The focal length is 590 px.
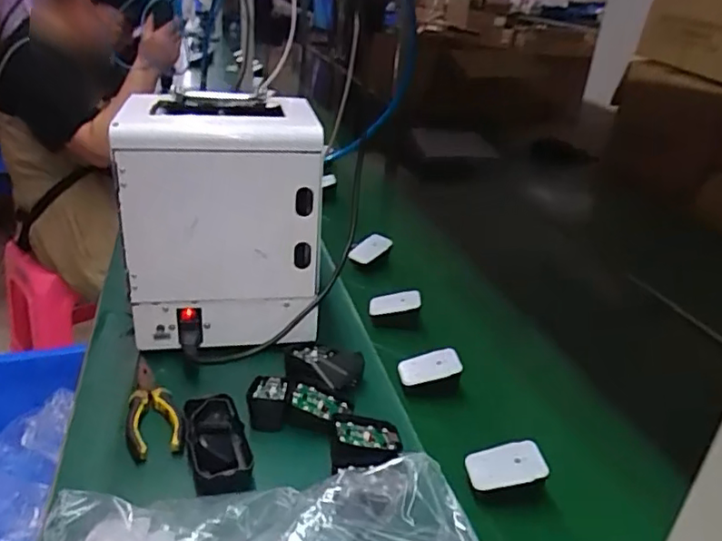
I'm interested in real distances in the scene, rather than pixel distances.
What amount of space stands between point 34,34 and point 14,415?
3.248 ft

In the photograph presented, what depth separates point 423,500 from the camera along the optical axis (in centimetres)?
48.9

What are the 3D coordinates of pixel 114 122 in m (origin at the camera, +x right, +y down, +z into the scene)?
(-0.243, -0.146, 0.573)

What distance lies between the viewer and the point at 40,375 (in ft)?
2.845

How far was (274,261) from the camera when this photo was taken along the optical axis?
0.659 m

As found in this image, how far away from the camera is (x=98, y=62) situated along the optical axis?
135.4 centimetres

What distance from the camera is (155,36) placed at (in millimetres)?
1140

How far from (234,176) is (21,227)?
1.083m

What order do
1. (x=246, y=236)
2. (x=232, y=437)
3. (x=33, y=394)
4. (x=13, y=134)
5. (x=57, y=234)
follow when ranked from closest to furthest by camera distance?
(x=232, y=437)
(x=246, y=236)
(x=33, y=394)
(x=13, y=134)
(x=57, y=234)

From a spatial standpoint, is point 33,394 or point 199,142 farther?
point 33,394

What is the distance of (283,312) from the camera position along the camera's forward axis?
683 mm

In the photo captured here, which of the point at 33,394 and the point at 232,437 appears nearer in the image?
the point at 232,437

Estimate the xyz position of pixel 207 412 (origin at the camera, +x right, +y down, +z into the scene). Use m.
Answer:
(-0.155, 0.143, 0.589)

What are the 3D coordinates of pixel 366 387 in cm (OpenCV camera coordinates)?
(0.5, 12.9, 65.3)

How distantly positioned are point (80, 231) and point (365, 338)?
867mm

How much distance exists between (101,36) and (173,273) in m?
0.944

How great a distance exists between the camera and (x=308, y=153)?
0.598 m

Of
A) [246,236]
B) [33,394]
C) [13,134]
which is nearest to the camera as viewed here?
[246,236]

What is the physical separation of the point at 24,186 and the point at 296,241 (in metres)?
0.911

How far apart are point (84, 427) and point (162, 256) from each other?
0.221 metres

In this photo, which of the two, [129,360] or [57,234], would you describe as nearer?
[129,360]

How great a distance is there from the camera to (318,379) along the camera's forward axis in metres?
0.618

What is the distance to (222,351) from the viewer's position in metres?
0.686
